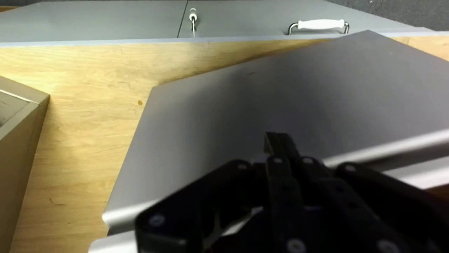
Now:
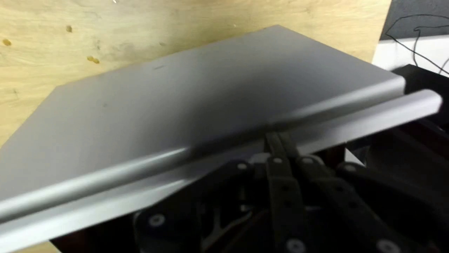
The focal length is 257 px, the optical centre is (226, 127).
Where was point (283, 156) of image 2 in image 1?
on the gripper
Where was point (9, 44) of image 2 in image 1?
[141, 104]
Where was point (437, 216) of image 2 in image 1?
on the gripper
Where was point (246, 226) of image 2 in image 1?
on the gripper
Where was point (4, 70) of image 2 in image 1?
[135, 122]
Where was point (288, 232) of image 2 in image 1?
on the gripper
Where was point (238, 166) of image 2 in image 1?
on the gripper
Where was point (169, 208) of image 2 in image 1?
on the gripper
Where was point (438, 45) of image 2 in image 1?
out of view
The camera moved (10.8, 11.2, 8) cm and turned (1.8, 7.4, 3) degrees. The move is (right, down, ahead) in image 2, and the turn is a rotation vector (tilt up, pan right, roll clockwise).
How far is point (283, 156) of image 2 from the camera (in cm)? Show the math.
Same point in image 1: it moves with the camera, so can't triangulate
Depth ≈ 13.3 cm
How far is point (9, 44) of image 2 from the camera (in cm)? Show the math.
Same point in image 1: (141, 104)
Lens distortion: small
With the camera's turn undone = (141, 104) rotated by (-1.8, -7.4, -3) degrees = (102, 117)
Shift in x = 102 - 9 = 93 px
Pixels from centre = 102 - 226 = -124 px
Depth = (focal length · move right - pixels from centre · move ahead) / shift = (257 · 10.8 - (-124) · 8) / 93 = (2775.6 - (-992)) / 93 = 3767.6 / 93 = 40.5 cm
